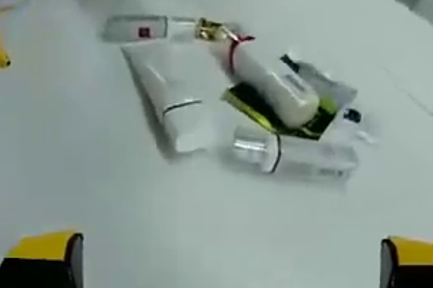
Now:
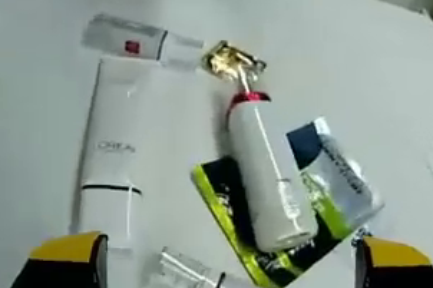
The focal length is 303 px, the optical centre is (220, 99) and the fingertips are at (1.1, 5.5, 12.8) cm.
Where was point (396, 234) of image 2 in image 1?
[379, 121]
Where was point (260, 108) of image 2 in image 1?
[253, 43]
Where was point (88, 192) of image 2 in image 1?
[171, 113]
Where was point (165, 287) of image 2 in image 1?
[243, 159]
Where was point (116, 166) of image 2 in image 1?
[183, 92]
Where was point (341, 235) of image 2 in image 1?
[334, 111]
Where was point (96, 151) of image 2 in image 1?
[163, 88]
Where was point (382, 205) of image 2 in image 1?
[355, 93]
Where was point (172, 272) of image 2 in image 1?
[245, 148]
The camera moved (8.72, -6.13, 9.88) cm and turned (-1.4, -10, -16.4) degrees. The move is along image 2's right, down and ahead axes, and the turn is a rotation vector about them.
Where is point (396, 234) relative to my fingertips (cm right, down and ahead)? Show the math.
Same point in image 1: (379, 121)
Lens distortion: too large to triangulate
Depth by eye ≈ 24.2 cm
Right of the camera ≈ 17.5 cm
Down from the camera ≈ 13.4 cm
Offset = (right, down, depth) - fingertips = (17.5, 13.4, 24.2) - (1.1, 5.5, 12.8) = (16.4, 7.9, 11.4) cm
Is that point where the fingertips would close? no
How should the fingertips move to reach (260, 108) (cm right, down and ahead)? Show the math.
Same point in image 1: (253, 43)
Lens distortion: small
Without the rotation = (253, 43) rotated by (1.4, 10, 16.4) degrees = (324, 53)
Shift in x = 324 - 260 = 64 px
Pixels from centre = 324 - 220 = 104 px
Depth = (focal length · move right - pixels from centre · move ahead) / shift = (303 · 8.72 - 104 · 9.88) / 64 = (2642.16 - 1027.52) / 64 = 1614.64 / 64 = 25.2 cm
Right of the camera = (x - centre x) · depth / focal length = (260 - 220) · 25.2 / 303 = 3.3 cm
Down from the camera = (y - centre y) · depth / focal length = (108 - 99) · 25.2 / 303 = 0.7 cm
Offset = (right, down, depth) - fingertips = (3.3, 0.7, 25.2) - (1.1, 5.5, 12.8) = (2.2, -4.8, 12.4) cm
Is that point where the fingertips would close? no
